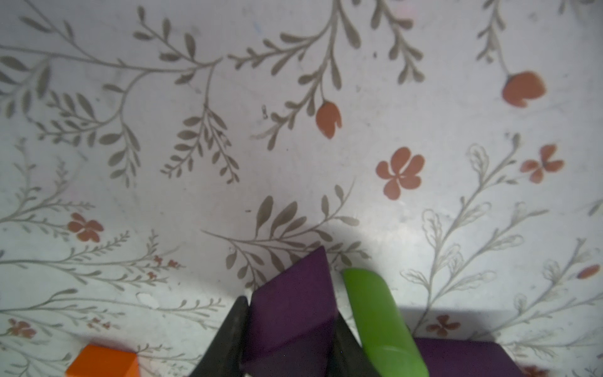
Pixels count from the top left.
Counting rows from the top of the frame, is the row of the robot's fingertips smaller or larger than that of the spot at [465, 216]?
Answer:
Larger
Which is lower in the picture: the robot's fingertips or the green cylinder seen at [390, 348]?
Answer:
The green cylinder seen at [390, 348]
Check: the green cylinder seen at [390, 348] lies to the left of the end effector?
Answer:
No
